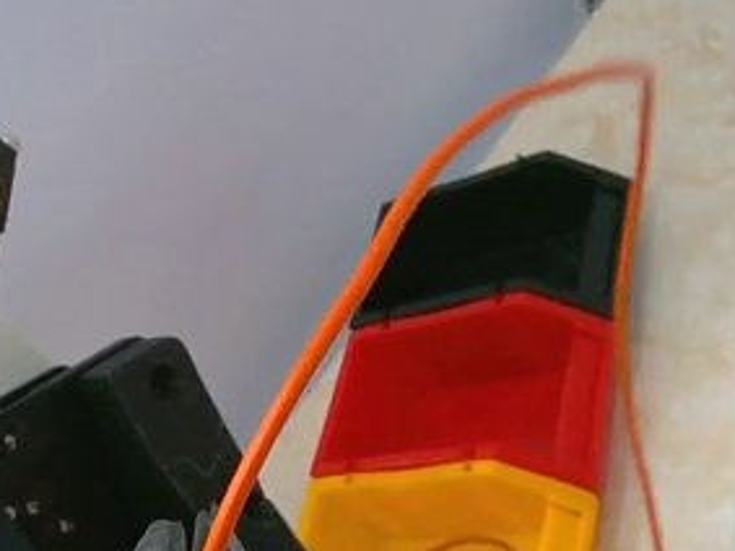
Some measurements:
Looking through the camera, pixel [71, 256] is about 76.6 centimeters away.
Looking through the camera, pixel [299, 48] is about 84.4 centimeters away.
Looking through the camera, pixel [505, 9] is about 95.5 centimeters away.
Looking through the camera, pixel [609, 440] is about 66.2 centimeters away.
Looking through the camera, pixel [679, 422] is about 64.2 centimeters away.
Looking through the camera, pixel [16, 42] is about 70.9 centimeters away.
